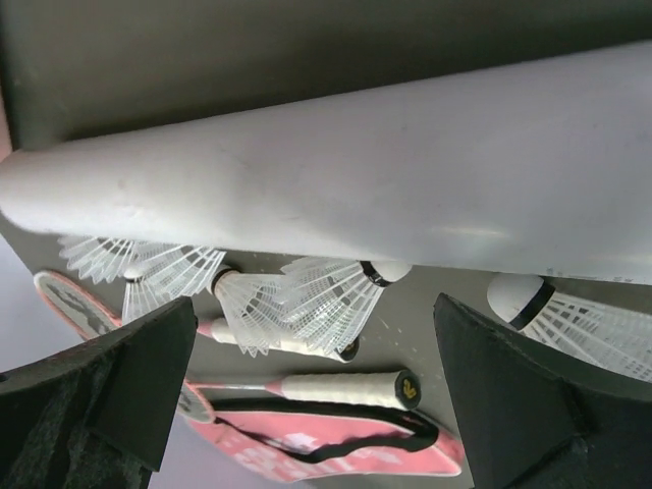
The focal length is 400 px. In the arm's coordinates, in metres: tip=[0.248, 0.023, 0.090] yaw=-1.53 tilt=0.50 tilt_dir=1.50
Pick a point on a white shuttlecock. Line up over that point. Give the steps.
White shuttlecock: at (609, 336)
Where the gripper would land: (392, 189)
Offset right in the picture ≈ 0.107 m
Offset up in the picture ≈ -0.020 m
Picture right, in the arm's axes = (cos(yaw), sin(yaw)) = (cos(-1.53), sin(-1.53)) = (0.041, -0.999)
Picture up, in the arm's axes = (-sin(yaw), cos(yaw)) = (0.999, 0.041)
Move = offset right * picture right + offset up * picture up = 0.107 * (0.041, -0.999) + (-0.020) * (0.999, 0.041) = (-0.016, -0.108) m
Target = tip + move = (0.248, 0.023) + (-0.016, -0.108) = (0.232, -0.085) m
Distance to move = sqrt((-0.016)^2 + (-0.108)^2) = 0.109 m
Lined up before the move (within 0.02 m)? 0.109 >= 0.02, so no
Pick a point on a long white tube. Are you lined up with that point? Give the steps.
Long white tube: at (507, 168)
Where the gripper would land: (392, 189)
Offset right in the picture ≈ 0.044 m
Offset up in the picture ≈ 0.060 m
Picture right, in the arm's axes = (cos(yaw), sin(yaw)) = (cos(-1.53), sin(-1.53)) = (0.041, -0.999)
Picture up, in the arm's axes = (-sin(yaw), cos(yaw)) = (0.999, 0.041)
Move = offset right * picture right + offset up * picture up = 0.044 * (0.041, -0.999) + 0.060 * (0.999, 0.041) = (0.062, -0.041) m
Target = tip + move = (0.248, 0.023) + (0.062, -0.041) = (0.310, -0.018) m
Distance to move = sqrt(0.062^2 + (-0.041)^2) = 0.074 m
Lined up (within 0.02 m)? 0.074 >= 0.02, so no
